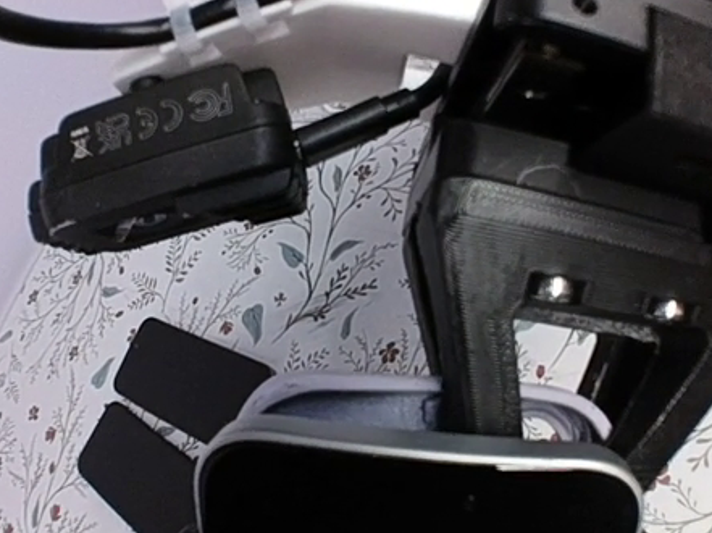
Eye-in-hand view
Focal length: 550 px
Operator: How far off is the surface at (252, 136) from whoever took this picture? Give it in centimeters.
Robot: About 8.8 cm from the camera.
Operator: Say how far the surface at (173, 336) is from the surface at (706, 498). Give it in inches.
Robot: Approximately 15.4 in.
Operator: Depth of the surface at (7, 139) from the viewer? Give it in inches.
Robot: Roughly 21.4 in from the viewpoint.
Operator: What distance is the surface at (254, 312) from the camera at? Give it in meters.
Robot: Looks like 0.417 m.
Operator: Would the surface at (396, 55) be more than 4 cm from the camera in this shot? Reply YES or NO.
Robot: YES
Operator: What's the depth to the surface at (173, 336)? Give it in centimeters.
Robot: The surface at (173, 336) sits about 42.3 cm away.
